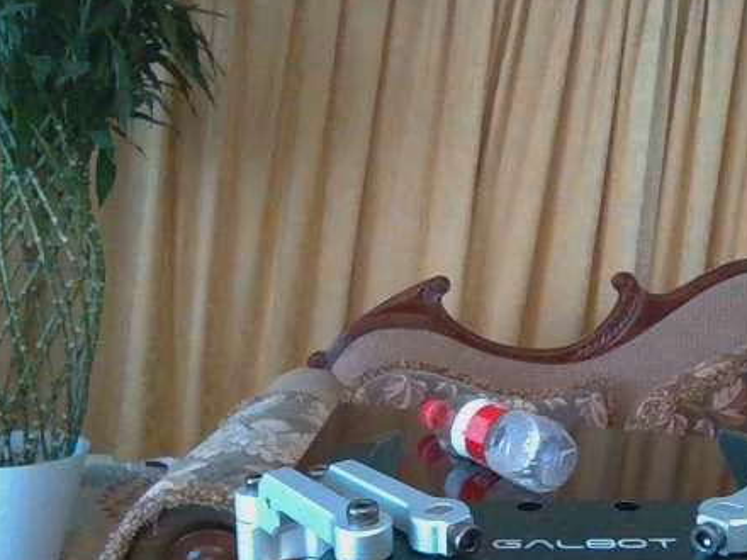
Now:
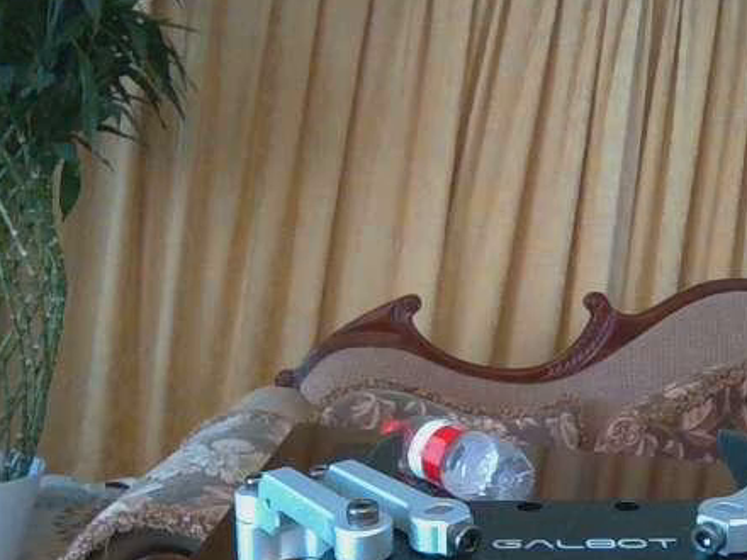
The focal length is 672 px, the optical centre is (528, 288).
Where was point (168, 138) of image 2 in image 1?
[199, 124]
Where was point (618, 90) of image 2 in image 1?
[645, 68]
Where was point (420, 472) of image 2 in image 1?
[463, 450]
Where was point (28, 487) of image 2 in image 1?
[73, 466]
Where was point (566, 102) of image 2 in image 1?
[591, 81]
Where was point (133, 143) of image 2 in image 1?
[164, 129]
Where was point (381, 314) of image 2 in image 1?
[410, 296]
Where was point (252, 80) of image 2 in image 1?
[278, 64]
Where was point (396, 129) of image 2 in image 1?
[422, 111]
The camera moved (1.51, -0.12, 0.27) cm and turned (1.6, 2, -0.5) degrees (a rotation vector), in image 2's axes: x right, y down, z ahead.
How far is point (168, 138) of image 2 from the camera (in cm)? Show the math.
In image 1: (199, 124)
Lens distortion: small
Corrected for the turn = (199, 124) rotated by (-1.6, -2, 0.5) degrees = (173, 138)
Parallax in x = 173 - 168 = 5 px, too small to triangulate
Depth by eye ≈ 229.6 cm
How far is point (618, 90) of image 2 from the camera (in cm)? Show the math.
In image 1: (645, 68)
Lens distortion: small
Corrected for the turn = (645, 68) rotated by (-1.6, -2, 0.5) degrees = (622, 91)
Parallax in x = 622 - 618 = 4 px, too small to triangulate
Depth by eye ≈ 253.0 cm
